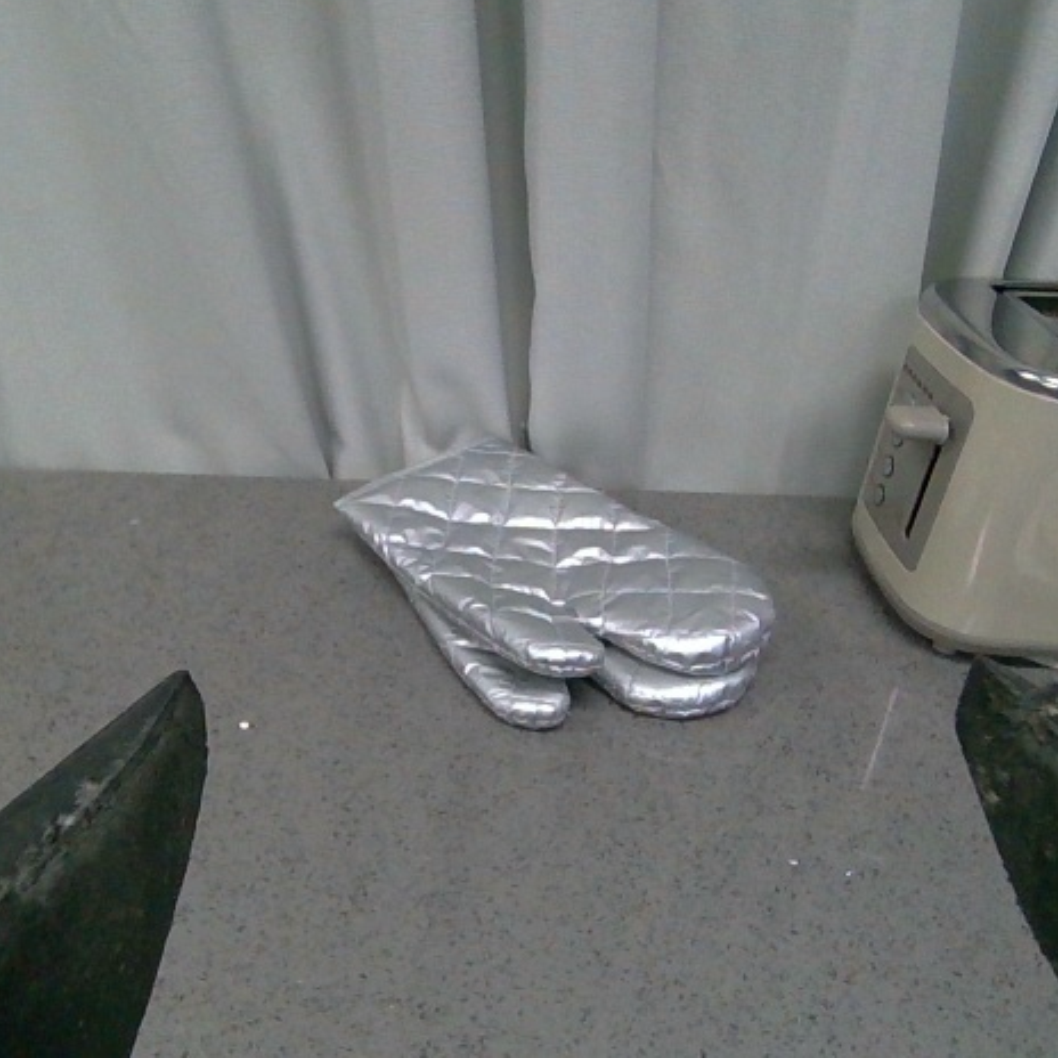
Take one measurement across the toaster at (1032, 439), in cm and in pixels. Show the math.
Actual size ≈ 22.3 cm
Edge pixels: (1032, 283), (1032, 657)
Size in pixels = 657 - 283 = 374 px
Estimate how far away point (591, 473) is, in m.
0.679
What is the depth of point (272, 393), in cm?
66.2
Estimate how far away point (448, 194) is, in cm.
56.9
